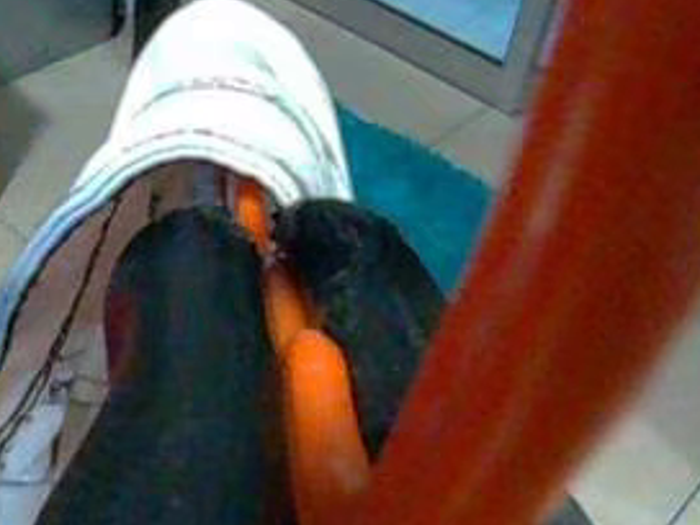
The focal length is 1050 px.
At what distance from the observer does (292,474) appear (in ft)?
0.21

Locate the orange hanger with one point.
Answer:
(606, 181)

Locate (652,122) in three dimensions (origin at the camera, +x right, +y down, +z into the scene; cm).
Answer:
(1.5, -0.7, 5.3)

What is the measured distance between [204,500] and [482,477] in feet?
0.06

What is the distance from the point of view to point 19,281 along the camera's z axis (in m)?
0.12

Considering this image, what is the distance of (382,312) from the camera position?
0.07m

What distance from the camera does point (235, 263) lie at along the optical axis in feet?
0.26

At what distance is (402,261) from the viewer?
0.08m

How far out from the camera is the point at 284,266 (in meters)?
0.09

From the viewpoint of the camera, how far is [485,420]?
6.3 cm

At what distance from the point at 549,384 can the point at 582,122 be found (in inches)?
0.61

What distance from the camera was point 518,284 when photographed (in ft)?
0.20

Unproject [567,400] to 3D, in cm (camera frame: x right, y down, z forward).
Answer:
(1.2, 0.8, 6.2)
